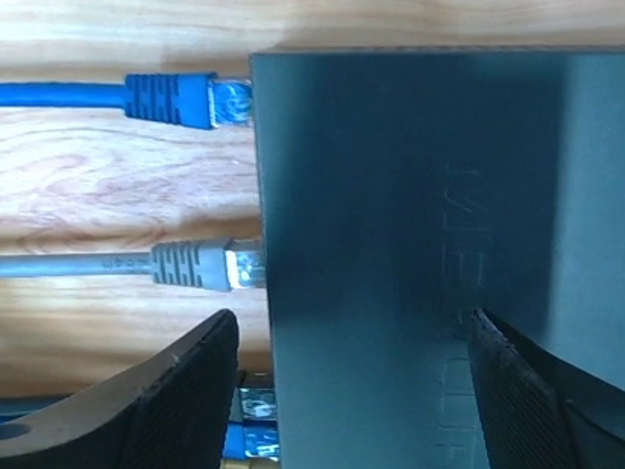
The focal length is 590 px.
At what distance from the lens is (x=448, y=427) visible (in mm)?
158

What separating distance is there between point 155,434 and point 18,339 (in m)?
0.129

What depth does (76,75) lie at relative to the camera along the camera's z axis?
0.164 meters

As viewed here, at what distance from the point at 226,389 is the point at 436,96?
0.082 metres

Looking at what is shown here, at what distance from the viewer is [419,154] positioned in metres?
0.133

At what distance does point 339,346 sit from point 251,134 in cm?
6.2

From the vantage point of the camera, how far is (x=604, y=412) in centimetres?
8.0

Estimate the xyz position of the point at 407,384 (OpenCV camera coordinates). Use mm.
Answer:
(26, 40, 155)

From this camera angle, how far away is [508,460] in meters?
0.111

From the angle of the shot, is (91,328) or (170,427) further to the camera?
(91,328)

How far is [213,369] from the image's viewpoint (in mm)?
125

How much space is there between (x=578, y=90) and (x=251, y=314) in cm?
11.2

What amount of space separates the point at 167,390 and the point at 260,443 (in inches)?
3.52

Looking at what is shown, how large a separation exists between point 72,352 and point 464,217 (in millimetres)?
137

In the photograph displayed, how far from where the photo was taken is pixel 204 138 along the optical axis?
0.165 m

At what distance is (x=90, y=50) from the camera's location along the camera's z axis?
16.1 centimetres

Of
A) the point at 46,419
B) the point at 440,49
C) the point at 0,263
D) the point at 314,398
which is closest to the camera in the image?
the point at 46,419

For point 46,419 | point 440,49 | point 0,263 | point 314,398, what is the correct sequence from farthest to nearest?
point 0,263
point 314,398
point 440,49
point 46,419

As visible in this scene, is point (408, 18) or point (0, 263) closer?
point (408, 18)

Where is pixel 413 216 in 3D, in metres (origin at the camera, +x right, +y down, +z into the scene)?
(0.024, -0.004, 0.138)

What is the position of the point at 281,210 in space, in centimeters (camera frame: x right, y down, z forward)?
(-0.7, -0.6, 14.2)

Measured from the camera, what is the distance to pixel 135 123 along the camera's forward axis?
0.167m

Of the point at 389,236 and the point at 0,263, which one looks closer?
the point at 389,236
